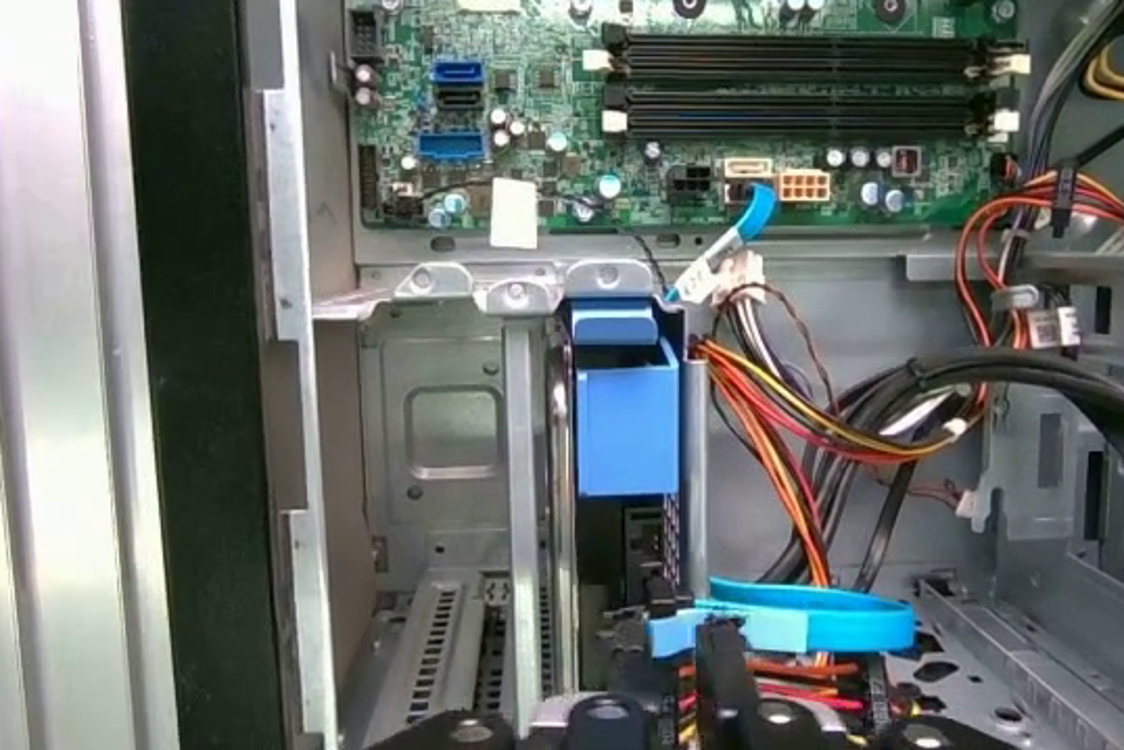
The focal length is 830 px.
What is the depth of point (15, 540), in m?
0.32
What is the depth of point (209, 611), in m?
0.15
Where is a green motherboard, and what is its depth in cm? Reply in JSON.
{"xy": [642, 26], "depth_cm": 30.1}
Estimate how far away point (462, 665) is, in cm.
25.2
